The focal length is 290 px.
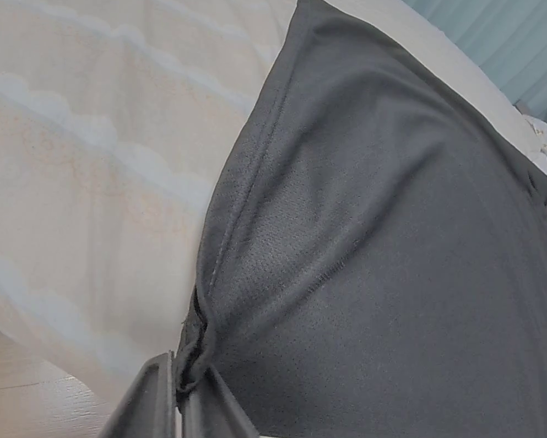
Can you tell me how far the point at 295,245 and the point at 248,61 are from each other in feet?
0.462

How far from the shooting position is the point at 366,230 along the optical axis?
0.160m

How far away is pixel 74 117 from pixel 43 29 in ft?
0.281

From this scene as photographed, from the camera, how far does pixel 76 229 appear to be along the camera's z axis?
0.091 metres

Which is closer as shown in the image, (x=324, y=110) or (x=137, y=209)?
(x=137, y=209)

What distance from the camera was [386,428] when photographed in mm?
135

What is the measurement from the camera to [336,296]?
0.137 m

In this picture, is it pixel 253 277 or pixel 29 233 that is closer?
pixel 29 233

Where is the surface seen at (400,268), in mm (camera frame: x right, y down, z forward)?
(74, 27, 165)

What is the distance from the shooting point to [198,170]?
5.12 inches

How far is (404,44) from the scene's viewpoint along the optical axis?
1.531ft

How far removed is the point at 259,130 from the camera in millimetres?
156

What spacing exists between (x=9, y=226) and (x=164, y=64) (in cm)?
12.8

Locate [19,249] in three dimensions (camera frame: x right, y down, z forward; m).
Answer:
(-0.094, 0.012, 0.079)

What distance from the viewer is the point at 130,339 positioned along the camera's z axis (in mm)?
91

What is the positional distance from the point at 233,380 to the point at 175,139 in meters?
0.112

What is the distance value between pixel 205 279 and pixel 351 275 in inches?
2.94

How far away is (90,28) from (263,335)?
203 millimetres

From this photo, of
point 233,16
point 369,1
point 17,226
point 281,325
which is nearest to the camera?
point 17,226

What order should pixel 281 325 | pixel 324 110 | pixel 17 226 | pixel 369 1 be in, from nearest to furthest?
pixel 17 226 < pixel 281 325 < pixel 324 110 < pixel 369 1

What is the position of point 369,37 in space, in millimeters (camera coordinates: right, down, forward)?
(122, -204, 305)

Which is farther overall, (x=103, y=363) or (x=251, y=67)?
(x=251, y=67)

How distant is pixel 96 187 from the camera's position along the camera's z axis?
10.1 cm
